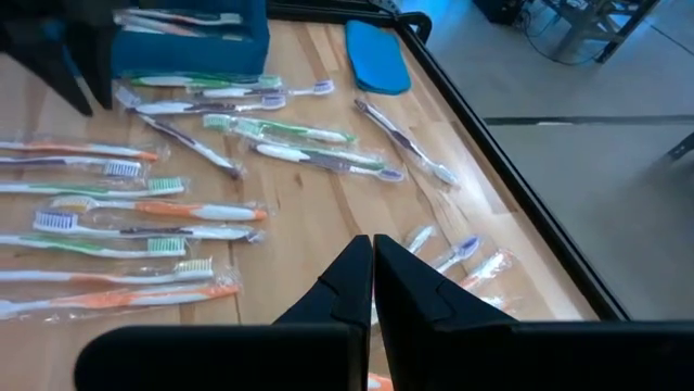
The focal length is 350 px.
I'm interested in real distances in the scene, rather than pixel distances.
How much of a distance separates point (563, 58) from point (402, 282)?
3.680 m

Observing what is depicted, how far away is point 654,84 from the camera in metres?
3.131

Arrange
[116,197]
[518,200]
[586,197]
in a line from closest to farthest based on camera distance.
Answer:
[116,197] → [518,200] → [586,197]

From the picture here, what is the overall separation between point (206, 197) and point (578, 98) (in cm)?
305.2

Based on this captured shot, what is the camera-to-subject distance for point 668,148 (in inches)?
96.65

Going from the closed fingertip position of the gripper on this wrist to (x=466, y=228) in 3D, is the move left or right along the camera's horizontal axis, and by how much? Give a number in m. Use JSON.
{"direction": "right", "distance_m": 0.130}

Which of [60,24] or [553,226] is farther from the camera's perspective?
[553,226]

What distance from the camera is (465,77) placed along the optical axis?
2.457m

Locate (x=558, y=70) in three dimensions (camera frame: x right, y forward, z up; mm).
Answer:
(1756, 2883, 1012)

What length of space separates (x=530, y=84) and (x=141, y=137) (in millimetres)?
2845

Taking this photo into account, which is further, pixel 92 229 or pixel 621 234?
pixel 621 234

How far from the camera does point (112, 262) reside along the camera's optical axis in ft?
0.965

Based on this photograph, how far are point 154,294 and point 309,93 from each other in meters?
0.330

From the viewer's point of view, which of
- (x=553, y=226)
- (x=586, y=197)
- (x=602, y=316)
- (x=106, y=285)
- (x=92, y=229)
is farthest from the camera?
(x=586, y=197)

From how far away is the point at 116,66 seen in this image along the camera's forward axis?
1.393 ft

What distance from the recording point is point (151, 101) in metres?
0.421

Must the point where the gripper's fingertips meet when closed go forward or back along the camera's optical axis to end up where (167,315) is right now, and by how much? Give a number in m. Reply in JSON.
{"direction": "forward", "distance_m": 0.172}

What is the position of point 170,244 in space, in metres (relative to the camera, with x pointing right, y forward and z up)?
(-0.155, 0.313, -0.046)

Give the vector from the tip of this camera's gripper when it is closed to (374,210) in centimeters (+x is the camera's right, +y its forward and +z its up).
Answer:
(2.2, 28.7, 0.0)

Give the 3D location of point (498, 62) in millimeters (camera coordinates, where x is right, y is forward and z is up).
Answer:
(1183, 2726, 1012)

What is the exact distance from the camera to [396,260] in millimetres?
86

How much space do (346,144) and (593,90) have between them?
314.6cm

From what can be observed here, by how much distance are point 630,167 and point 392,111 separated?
2417mm

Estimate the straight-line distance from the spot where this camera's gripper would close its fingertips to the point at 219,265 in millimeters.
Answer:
245

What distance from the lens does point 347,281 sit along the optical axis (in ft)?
0.241

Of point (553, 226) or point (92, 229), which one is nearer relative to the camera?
point (92, 229)

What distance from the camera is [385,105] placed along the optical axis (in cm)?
53.0
